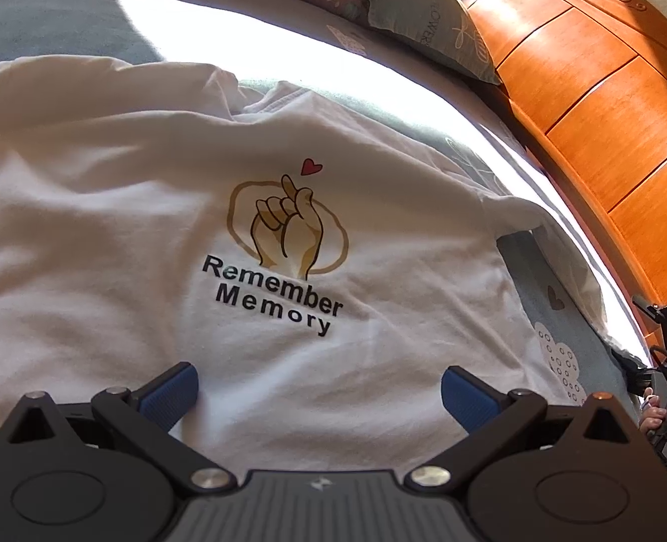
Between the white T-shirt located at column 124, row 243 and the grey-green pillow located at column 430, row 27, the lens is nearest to the white T-shirt.
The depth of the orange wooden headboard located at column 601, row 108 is 26.5 in.
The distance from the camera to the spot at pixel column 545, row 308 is 14.2 in.
